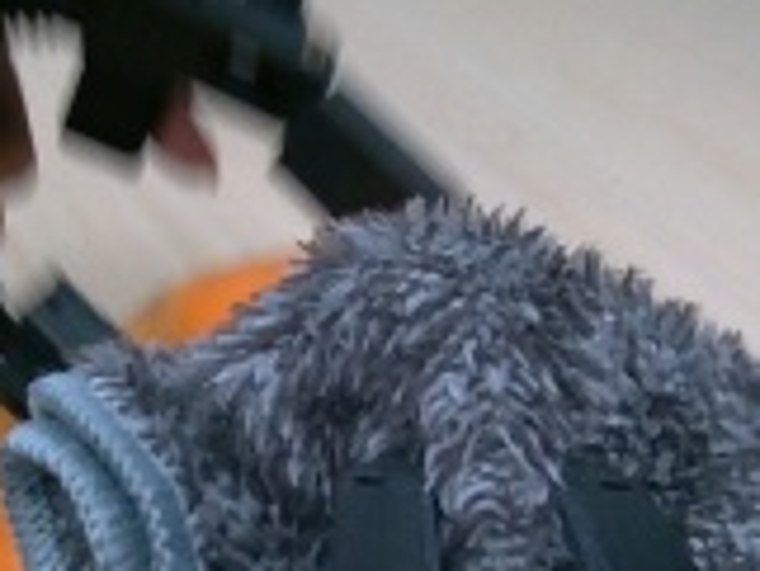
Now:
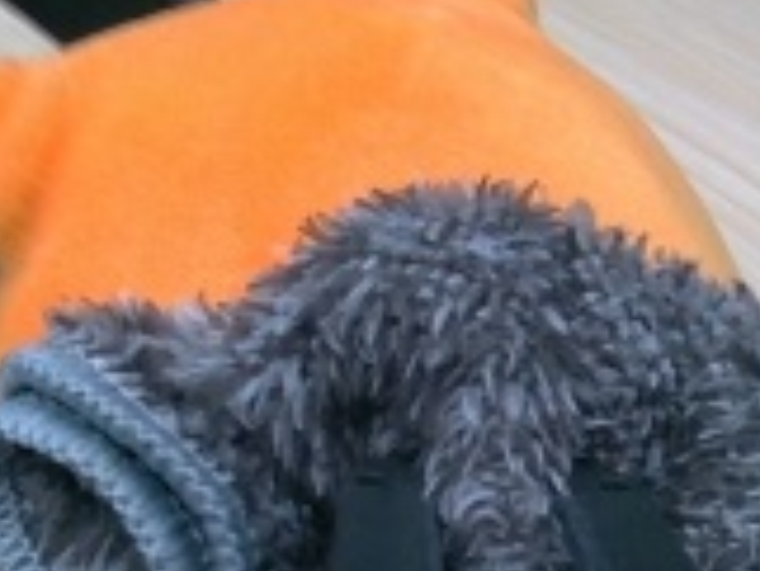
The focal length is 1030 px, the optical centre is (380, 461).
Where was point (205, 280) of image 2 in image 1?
hidden
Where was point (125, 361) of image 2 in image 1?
moved
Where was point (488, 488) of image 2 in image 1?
moved
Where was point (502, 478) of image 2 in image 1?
moved
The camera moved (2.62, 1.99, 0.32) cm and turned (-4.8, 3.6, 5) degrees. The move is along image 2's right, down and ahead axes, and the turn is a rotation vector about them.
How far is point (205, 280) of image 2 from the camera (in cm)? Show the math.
Same point in image 1: hidden, so can't triangulate
Depth ~ 13.2 cm
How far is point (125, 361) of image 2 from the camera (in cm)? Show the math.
Same point in image 1: it moved, so can't triangulate
Depth ~ 9.5 cm
